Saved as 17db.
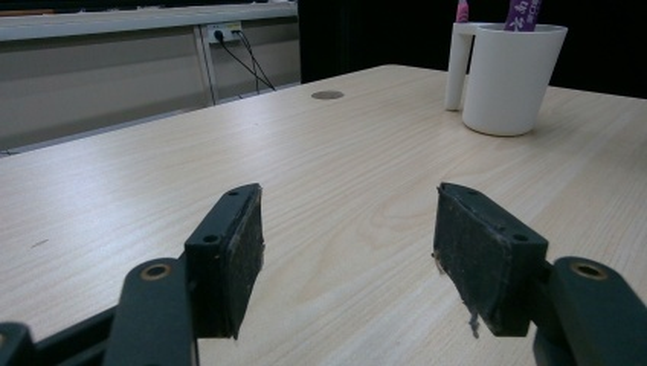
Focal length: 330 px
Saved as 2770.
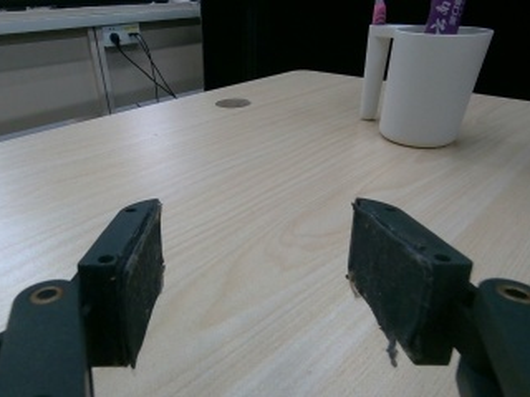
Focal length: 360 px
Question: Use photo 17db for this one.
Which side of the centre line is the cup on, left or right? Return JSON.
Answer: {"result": "right"}

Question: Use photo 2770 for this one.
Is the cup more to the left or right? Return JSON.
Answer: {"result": "right"}

